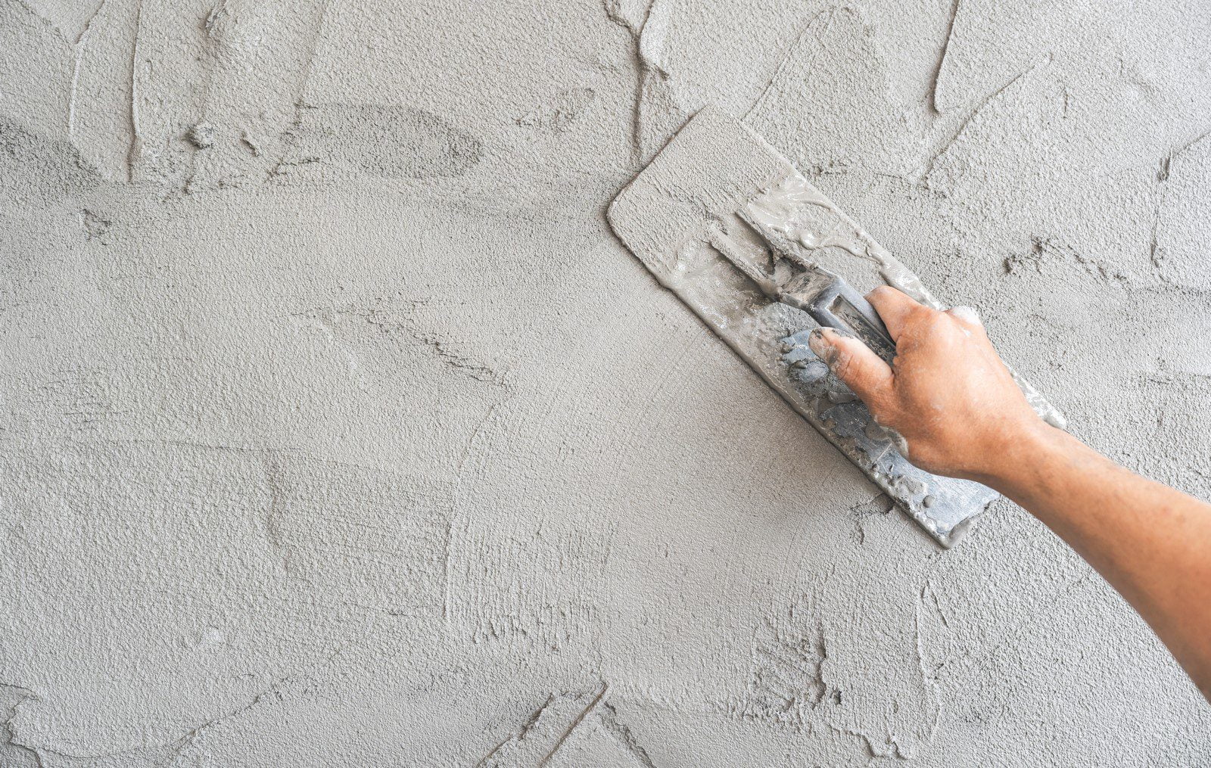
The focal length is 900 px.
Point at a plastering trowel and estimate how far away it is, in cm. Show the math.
Position in the image: (782, 290)
Edges: (666, 148), (968, 526)
Span in pixels = √((968 − 666)² + (526 − 148)²) = 484 px
True span ≈ 28.5 cm
Depth = focal length × true span ÷ span in pixels = 900 × 28.5 ÷ 484 = 53.0 cm
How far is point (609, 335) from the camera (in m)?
0.525
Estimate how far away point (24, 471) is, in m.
0.514
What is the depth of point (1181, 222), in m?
0.546
